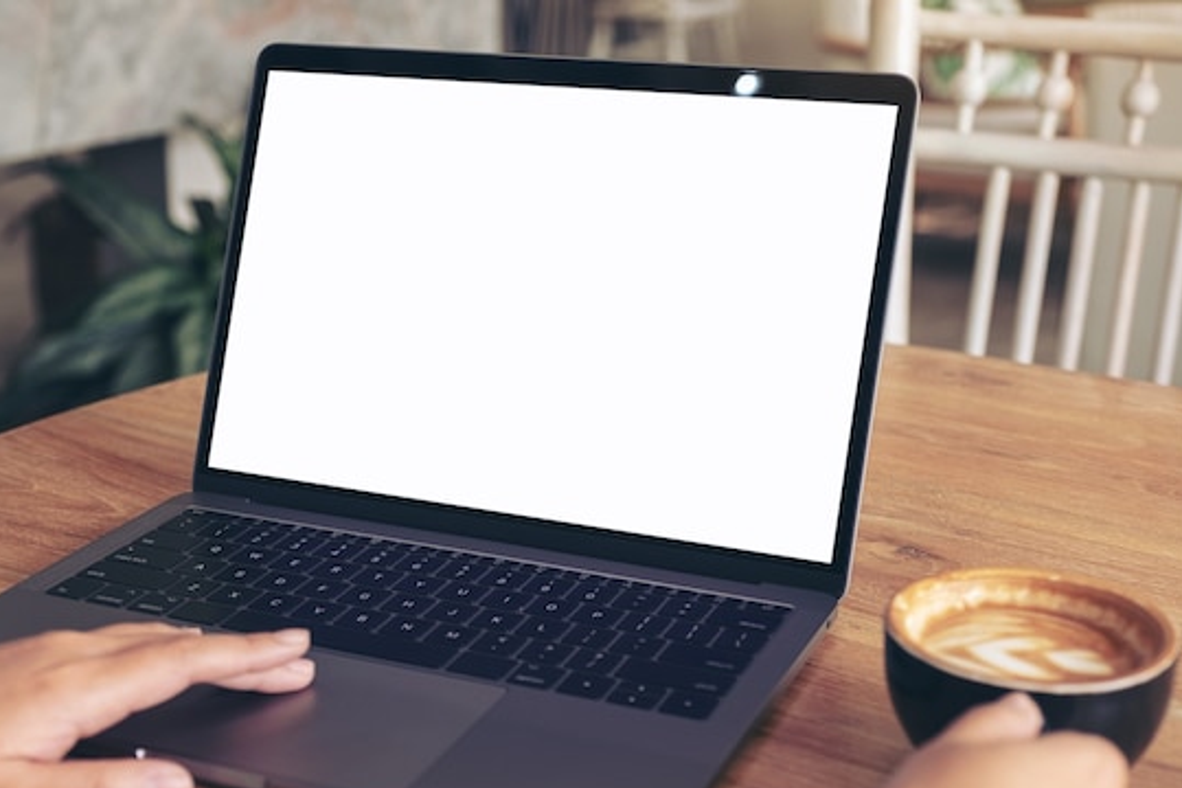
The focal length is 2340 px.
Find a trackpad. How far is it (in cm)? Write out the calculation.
Location: (314, 729)
Edge pixels: (104, 743), (494, 703)
Size in pixels = √((494 - 104)² + (743 - 703)²) = 392 px
Real size ≈ 14.3 cm
Depth = focal length · real size / size in pixels = 2340 · 14.3 / 392 = 85.4 cm
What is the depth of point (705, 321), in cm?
98.2
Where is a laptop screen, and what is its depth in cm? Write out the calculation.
Location: (555, 301)
Edge pixels: (233, 288), (865, 321)
Size in pixels = √((865 - 233)² + (321 - 288)²) = 633 px
Real size ≈ 27.5 cm
Depth = focal length · real size / size in pixels = 2340 · 27.5 / 633 = 101.7 cm
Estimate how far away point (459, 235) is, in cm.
104.1
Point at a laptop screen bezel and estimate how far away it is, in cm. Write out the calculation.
Location: (529, 525)
Edge pixels: (220, 301), (884, 321)
Size in pixels = √((884 - 220)² + (321 - 301)²) = 664 px
Real size ≈ 28.5 cm
Depth = focal length · real size / size in pixels = 2340 · 28.5 / 664 = 100.4 cm
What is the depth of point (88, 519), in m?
1.07
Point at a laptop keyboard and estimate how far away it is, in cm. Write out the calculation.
Location: (439, 609)
Edge pixels: (51, 589), (748, 655)
Size in pixels = √((748 - 51)² + (655 - 589)²) = 700 px
Real size ≈ 28.1 cm
Depth = focal length · real size / size in pixels = 2340 · 28.1 / 700 = 93.9 cm
